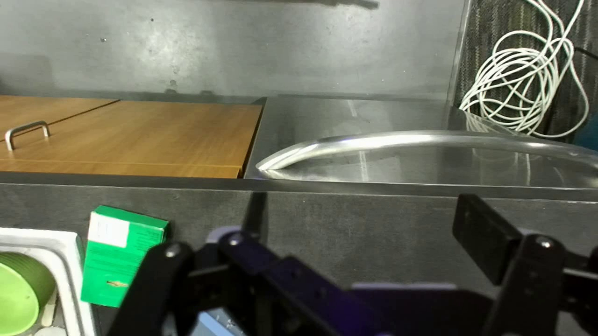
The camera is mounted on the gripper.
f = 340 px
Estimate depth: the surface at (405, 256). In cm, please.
Close to 44.5 cm.
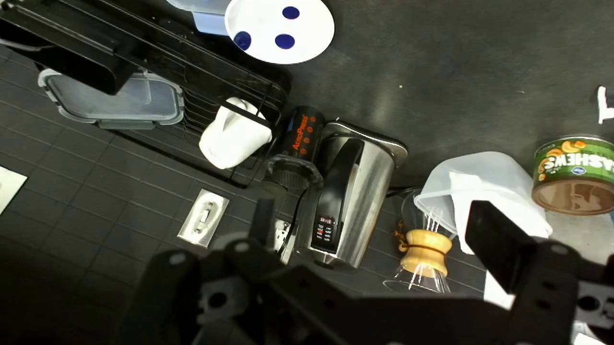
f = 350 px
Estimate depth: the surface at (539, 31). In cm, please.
Close to 37.8 cm.
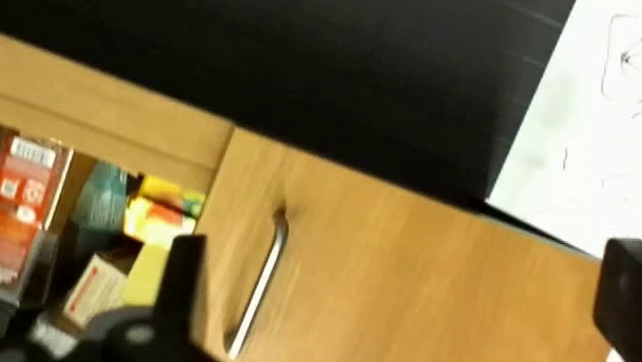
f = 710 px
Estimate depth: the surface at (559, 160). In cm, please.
Close to 104.7 cm.
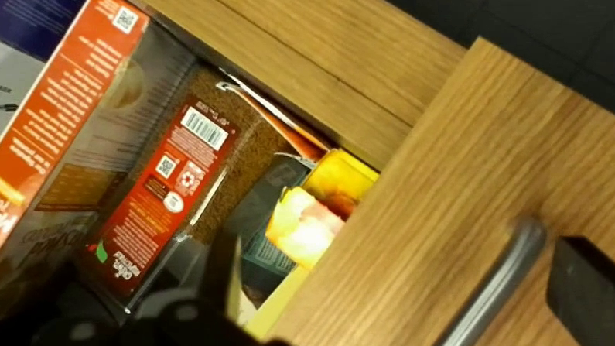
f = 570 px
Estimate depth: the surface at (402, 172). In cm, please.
Close to 20.1 cm.
